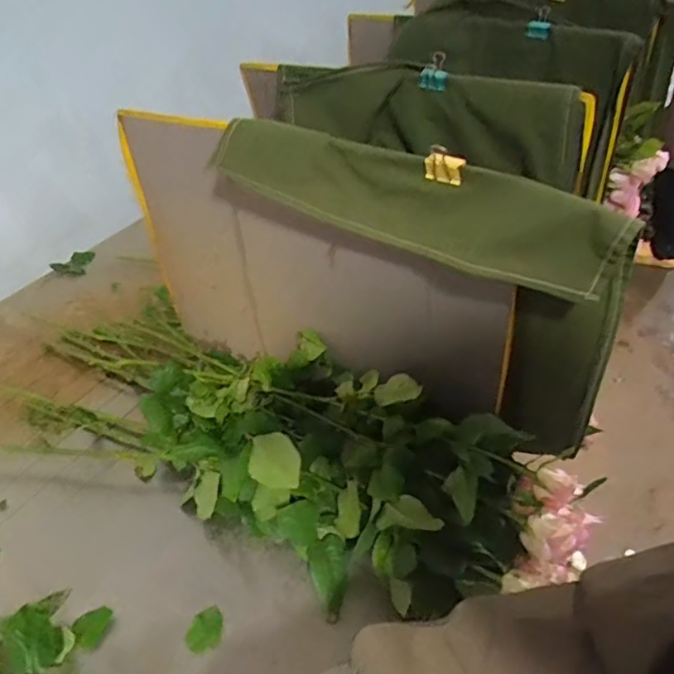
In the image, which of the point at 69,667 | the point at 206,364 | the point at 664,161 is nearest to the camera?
the point at 69,667

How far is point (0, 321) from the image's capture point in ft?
3.515

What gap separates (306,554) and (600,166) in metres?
0.727

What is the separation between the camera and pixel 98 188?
4.667ft

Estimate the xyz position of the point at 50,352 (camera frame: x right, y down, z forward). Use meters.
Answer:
(-0.495, 0.026, 0.973)

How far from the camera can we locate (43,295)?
1.141 meters

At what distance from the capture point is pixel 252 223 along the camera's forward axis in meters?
0.660

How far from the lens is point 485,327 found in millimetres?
589

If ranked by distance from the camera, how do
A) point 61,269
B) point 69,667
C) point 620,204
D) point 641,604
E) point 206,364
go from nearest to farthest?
1. point 641,604
2. point 69,667
3. point 206,364
4. point 620,204
5. point 61,269

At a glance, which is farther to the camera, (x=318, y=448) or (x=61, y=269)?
(x=61, y=269)

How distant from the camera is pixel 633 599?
0.334 metres

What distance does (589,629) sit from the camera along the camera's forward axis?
0.342 metres

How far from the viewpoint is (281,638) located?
0.571 metres

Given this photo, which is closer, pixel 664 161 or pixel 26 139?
pixel 664 161

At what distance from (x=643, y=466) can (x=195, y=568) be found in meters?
1.403

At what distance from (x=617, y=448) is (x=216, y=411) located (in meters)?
1.341

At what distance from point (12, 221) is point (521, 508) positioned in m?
1.286

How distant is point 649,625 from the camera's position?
0.317 metres

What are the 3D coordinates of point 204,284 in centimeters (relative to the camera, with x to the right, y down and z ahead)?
(-18.9, -7.5, 80.6)

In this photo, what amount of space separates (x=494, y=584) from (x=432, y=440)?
14.8 centimetres

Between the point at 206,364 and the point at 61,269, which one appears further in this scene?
the point at 61,269

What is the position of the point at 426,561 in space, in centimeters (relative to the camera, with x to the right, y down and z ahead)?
(9.0, 22.6, 56.6)

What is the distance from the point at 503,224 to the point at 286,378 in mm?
354
